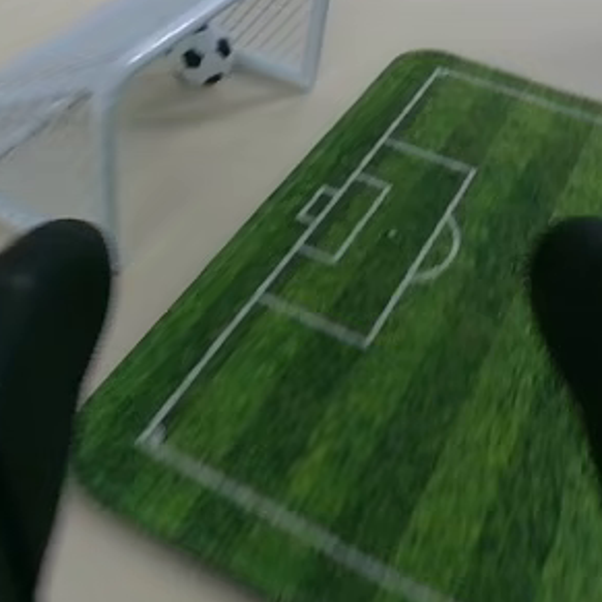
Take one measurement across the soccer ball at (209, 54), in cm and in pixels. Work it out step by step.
True size ≈ 2.1 cm
Edge pixels: (178, 75), (228, 42)
Apparent size = sqrt((228 - 178)^2 + (75 - 42)^2) = 60 px
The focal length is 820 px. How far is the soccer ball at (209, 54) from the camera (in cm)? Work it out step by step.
Distance from the camera = focal length * true size / apparent size = 820 * 2.1 / 60 = 28.7 cm
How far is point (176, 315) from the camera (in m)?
0.206
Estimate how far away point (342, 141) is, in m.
0.265
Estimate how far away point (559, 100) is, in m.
0.287
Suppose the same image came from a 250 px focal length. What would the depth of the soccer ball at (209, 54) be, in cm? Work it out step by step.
Distance from the camera = focal length * true size / apparent size = 250 * 2.1 / 60 = 8.8 cm
